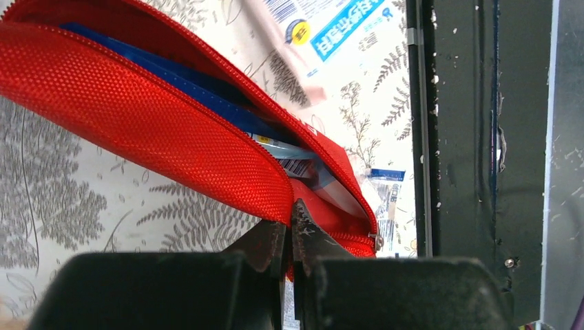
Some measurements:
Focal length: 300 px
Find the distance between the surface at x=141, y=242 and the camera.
Maybe 8.8 inches.

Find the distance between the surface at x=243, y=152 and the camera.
Maybe 4.1 inches.

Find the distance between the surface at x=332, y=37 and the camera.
Maybe 8.2 inches.

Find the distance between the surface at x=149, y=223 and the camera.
Maybe 8.8 inches.

